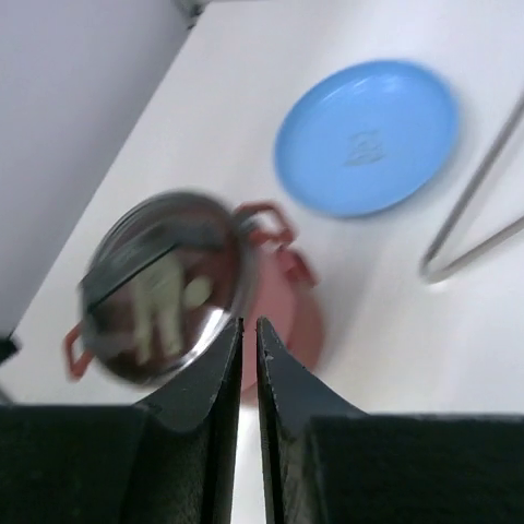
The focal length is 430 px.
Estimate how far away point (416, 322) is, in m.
0.385
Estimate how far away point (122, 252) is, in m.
0.316
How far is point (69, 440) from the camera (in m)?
0.032
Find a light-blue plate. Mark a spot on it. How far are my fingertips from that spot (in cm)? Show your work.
Where the fingertips would meet: at (246, 324), depth ≈ 14.9 cm
Light-blue plate: at (372, 131), depth ≈ 47.8 cm
Ahead = object depth − fingertip depth = 47.8 − 14.9 = 32.9 cm
Right of the fingertips ≈ 13.3 cm
Down from the fingertips ≈ -17.1 cm
Distance = √(ahead² + right² + down²) = √(32.9² + 13.3² + (-17.1)²) = 39.4 cm
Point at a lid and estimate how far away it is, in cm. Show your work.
Pixel: (168, 277)
Opposite edges: (91, 350), (235, 217)
Size in the image = √((235 − 91)² + (350 − 217)²) = 196 px
Real size ≈ 14.1 cm
Depth = focal length × real size ÷ size in the image = 430 × 14.1 ÷ 196 = 30.9 cm
